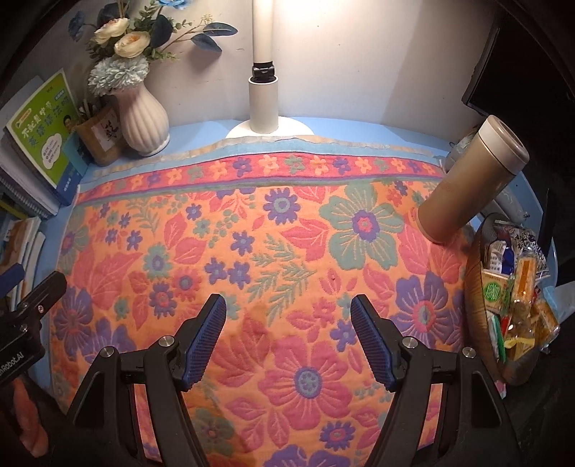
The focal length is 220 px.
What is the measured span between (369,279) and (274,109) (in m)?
0.298

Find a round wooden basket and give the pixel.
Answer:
(476, 287)

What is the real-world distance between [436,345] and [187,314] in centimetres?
31.2

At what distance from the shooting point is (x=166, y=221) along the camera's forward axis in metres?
0.280

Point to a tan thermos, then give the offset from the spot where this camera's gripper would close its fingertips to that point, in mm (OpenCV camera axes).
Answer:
(471, 183), offset (213, -101, 53)

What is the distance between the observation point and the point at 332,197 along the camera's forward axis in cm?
30.5

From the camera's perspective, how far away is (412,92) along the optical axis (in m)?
0.332

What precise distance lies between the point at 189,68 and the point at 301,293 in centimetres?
42.0

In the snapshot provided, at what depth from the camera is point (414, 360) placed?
0.200ft

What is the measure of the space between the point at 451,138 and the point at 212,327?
0.653m

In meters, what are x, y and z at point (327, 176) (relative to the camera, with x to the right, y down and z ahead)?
(0.063, -0.094, 0.317)

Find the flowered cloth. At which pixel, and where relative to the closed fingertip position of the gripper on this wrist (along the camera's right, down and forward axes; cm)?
(252, 252), offset (-4.2, -2.2, 13.6)

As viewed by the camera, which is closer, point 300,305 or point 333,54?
point 300,305

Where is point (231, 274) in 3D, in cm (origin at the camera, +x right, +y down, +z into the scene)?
(-6.3, 4.1, 25.2)

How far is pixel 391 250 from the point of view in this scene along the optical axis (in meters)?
0.270

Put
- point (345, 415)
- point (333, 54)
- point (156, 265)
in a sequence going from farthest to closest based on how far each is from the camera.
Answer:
point (333, 54) > point (156, 265) > point (345, 415)

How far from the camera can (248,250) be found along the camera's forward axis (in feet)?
0.872

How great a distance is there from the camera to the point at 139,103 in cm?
25.8

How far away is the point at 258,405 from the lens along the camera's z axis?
0.611 ft

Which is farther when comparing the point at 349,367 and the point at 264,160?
the point at 264,160
